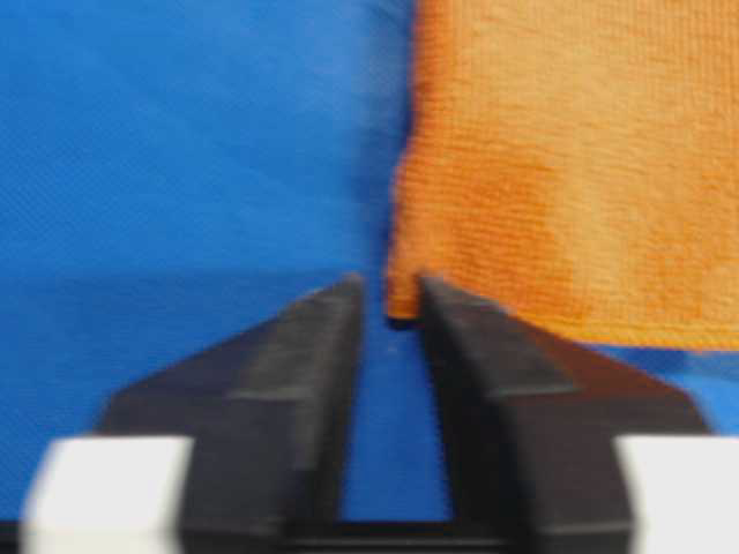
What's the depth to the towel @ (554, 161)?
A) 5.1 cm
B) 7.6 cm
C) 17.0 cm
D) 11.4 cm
C
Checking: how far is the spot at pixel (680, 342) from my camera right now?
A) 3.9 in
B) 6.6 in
B
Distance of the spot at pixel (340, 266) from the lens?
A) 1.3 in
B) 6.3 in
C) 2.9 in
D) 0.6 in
B
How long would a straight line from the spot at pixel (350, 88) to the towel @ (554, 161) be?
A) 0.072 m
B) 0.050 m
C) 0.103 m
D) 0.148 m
B
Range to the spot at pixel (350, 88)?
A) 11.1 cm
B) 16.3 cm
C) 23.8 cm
B
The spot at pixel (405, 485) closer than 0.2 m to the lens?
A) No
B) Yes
B
